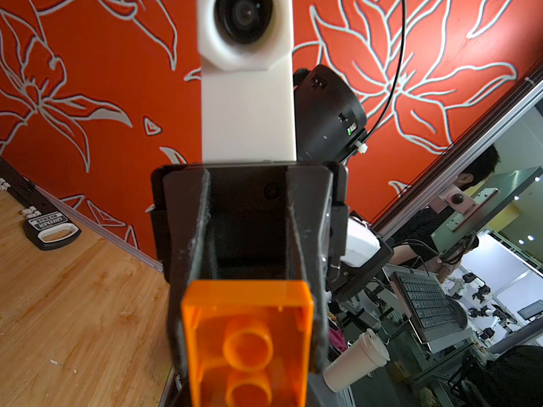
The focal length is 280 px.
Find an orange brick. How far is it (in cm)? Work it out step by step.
Pixel: (247, 377)
Endpoints: (189, 382), (306, 383)
Size in the image = √((306 − 189)² + (383 − 382)²) = 117 px
Physical size ≈ 3.1 cm
Depth = focal length × physical size ÷ size in the image = 280 × 3.1 ÷ 117 = 7.4 cm
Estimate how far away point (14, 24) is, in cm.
57.1
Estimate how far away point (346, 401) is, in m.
0.849
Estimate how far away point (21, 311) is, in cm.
45.7
